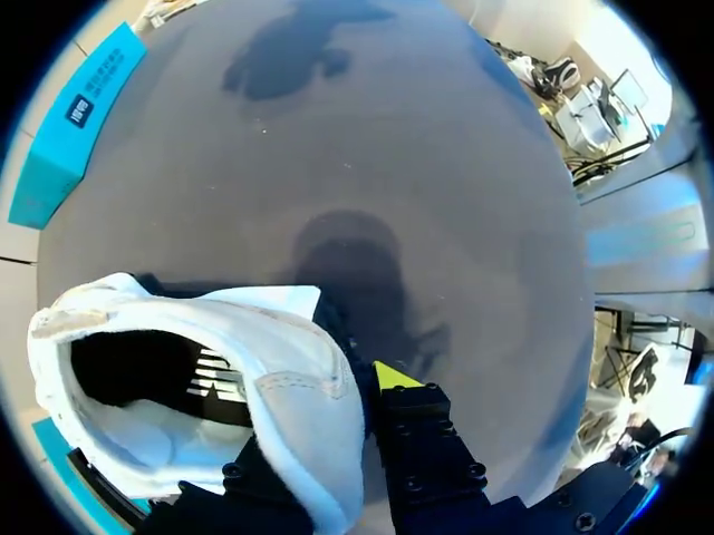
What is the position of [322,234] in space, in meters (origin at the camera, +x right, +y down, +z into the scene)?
(-0.021, -0.025, 0.150)

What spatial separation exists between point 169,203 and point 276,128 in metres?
0.110

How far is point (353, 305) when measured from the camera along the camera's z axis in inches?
5.84

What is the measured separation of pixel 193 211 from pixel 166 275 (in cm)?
5.6

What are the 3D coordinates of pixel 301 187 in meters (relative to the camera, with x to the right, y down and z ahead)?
(-0.037, -0.059, 0.152)

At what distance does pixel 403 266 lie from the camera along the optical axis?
0.497 feet

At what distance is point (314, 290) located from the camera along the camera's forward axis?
5.33 inches

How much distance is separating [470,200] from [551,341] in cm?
15.0

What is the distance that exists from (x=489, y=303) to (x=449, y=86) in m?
0.209

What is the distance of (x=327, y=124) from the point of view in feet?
0.513

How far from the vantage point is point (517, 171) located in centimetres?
16.2

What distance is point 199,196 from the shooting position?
14.8 centimetres

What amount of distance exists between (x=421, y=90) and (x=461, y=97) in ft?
0.141

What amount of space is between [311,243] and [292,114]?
0.113 meters

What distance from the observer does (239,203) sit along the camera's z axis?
0.149 m

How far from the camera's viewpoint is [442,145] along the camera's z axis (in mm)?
159

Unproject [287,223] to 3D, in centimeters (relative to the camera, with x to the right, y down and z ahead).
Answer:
(-4.5, -3.3, 15.0)

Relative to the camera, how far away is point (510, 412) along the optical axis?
0.148 metres
